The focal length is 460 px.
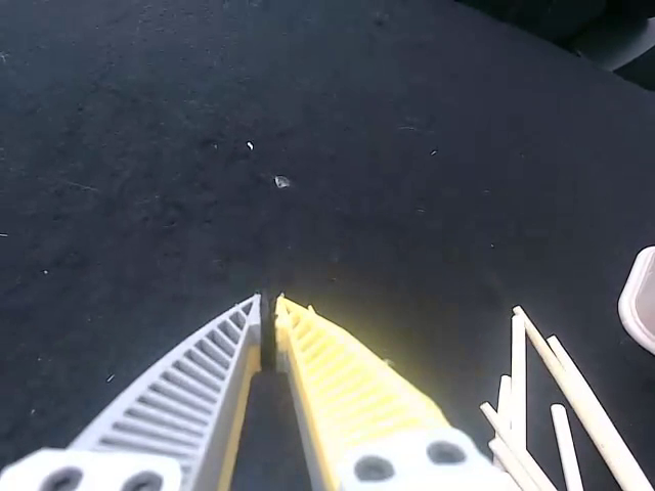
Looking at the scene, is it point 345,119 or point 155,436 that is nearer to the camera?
point 155,436

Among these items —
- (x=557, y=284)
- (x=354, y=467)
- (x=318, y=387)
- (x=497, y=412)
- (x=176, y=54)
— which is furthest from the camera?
(x=176, y=54)

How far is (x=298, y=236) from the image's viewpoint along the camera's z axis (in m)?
0.23

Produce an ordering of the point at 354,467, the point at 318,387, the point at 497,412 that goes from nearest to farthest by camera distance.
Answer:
the point at 354,467 → the point at 318,387 → the point at 497,412

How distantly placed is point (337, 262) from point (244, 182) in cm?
6.5

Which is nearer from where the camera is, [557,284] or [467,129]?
[557,284]

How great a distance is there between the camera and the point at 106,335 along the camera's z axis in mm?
187

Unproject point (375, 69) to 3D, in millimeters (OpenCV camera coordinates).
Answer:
(40, -115, 315)

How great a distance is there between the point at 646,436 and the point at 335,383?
7.28 inches

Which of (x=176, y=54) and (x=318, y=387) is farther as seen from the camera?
(x=176, y=54)

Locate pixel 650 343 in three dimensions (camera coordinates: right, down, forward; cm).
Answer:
(16.3, 5.1, 22.7)

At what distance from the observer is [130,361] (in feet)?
0.60

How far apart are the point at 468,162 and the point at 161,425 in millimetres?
243

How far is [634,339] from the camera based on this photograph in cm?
23.1

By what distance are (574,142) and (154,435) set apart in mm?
317

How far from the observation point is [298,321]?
12.5 centimetres

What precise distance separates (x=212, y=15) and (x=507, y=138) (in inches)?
8.27

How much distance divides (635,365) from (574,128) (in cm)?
16.6

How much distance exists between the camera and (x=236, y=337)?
0.11 meters

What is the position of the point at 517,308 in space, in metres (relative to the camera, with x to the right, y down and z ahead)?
(0.098, 0.034, 0.228)

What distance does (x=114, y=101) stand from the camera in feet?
0.84

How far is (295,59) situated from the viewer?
304 millimetres

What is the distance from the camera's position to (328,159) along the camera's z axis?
0.858 feet
